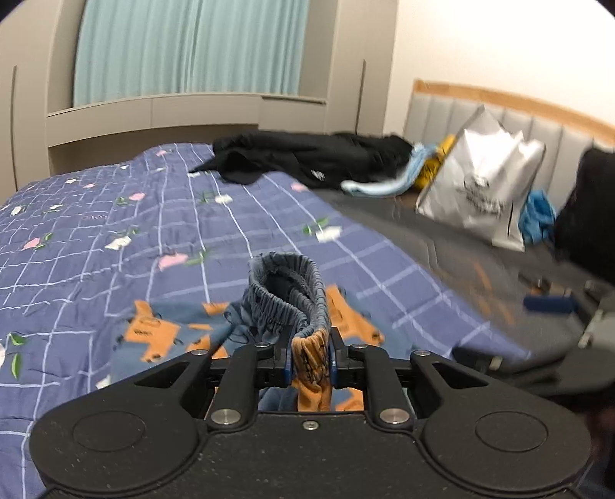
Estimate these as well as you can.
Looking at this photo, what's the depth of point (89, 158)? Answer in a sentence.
Point (89, 158) has a depth from the camera of 51.1 inches.
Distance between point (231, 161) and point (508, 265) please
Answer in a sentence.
The segment joining point (231, 161) and point (508, 265) has a length of 29.3 inches.
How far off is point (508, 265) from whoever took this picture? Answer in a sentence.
The estimated depth of point (508, 265) from the camera is 21.3 inches.
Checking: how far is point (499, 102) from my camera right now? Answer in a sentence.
Point (499, 102) appears at a camera distance of 40.8 inches.
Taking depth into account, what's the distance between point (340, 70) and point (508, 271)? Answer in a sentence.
The straight-line distance between point (340, 70) and point (508, 271) is 70.8 inches.
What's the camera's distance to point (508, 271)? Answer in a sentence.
The range from the camera to point (508, 271) is 20.2 inches.
